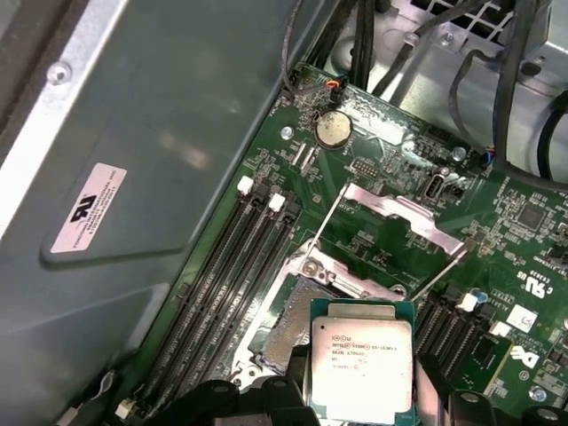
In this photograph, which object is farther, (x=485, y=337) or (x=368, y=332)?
(x=485, y=337)

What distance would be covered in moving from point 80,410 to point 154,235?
10.7cm

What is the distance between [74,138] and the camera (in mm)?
86

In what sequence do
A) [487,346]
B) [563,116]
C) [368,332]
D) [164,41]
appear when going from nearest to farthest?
1. [164,41]
2. [368,332]
3. [487,346]
4. [563,116]

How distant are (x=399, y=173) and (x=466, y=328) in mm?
94

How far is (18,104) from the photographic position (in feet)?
0.221

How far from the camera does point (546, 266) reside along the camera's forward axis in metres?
0.196

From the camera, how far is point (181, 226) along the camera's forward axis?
18.7cm

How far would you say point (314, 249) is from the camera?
19.6 cm

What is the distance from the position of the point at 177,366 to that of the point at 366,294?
0.404 feet

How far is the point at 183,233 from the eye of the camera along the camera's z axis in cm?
19.4

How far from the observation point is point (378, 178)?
20.7 cm

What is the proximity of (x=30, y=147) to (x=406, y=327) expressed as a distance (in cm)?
14.5

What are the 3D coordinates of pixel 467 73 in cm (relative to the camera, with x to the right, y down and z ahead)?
(11.5, -9.1, 21.6)

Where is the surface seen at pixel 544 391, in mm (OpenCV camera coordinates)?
(146, 96, 194)

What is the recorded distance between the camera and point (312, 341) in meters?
0.154

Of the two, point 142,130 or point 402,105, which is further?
point 402,105
